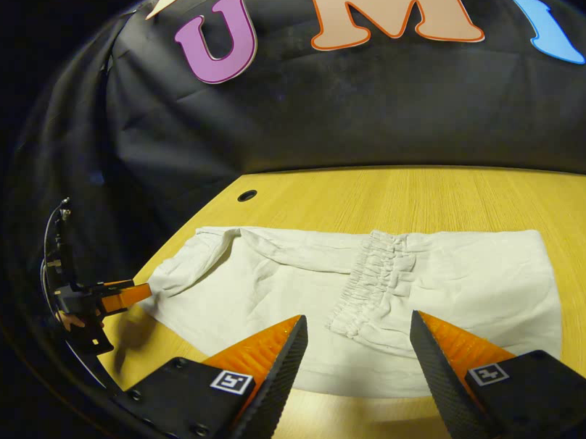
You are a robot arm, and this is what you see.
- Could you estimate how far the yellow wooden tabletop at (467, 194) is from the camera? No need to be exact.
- Looks like 35 cm.
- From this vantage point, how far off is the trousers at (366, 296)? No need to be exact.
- Approximately 23 cm.
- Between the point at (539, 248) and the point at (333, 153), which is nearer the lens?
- Looks like the point at (539, 248).
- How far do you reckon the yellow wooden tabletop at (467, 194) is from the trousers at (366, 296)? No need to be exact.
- Roughly 32 cm.
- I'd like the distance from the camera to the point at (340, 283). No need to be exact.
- I'd say 29 cm.
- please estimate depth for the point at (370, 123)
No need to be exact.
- It's 46 cm away.
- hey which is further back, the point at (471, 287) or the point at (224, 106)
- The point at (224, 106) lies farther out.
